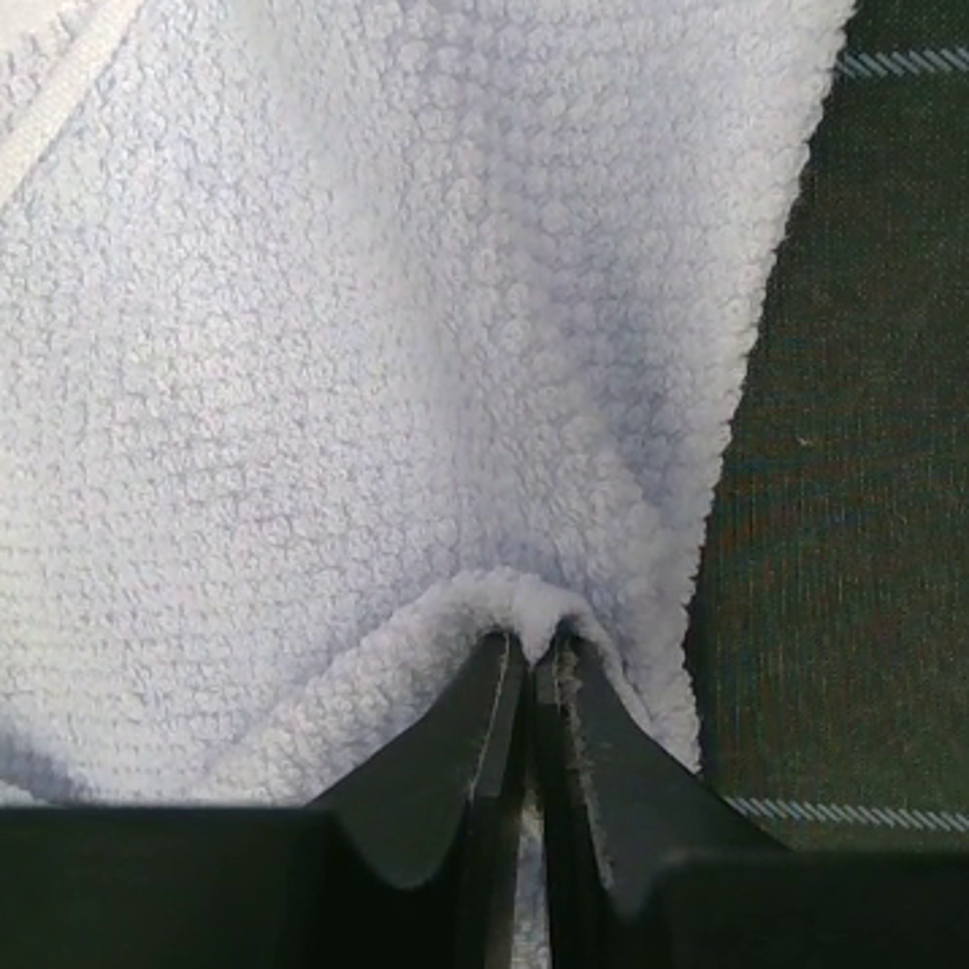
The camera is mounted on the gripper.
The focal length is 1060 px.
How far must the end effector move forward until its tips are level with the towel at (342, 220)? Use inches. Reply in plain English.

I'd say 2 inches.

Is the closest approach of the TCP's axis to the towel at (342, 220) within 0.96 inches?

no

